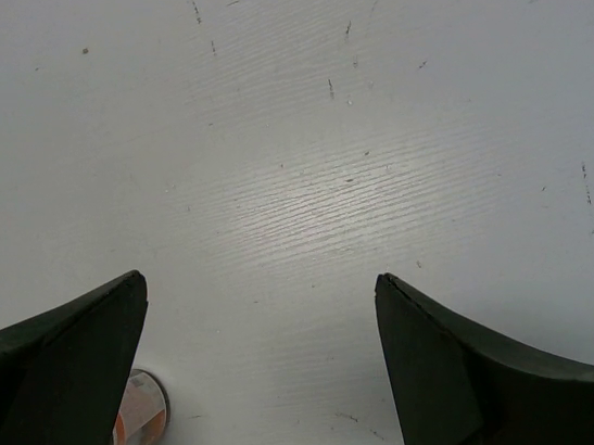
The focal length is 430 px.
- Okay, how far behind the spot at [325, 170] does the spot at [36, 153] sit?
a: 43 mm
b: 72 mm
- b: 72 mm
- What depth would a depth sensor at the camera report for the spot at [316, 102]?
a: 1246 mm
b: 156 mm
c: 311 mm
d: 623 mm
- c: 311 mm
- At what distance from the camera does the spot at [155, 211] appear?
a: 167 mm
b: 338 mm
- b: 338 mm
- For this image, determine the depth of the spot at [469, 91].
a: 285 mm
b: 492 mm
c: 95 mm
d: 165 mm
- a: 285 mm
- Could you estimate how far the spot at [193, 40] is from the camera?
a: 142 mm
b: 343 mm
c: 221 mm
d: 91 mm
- b: 343 mm
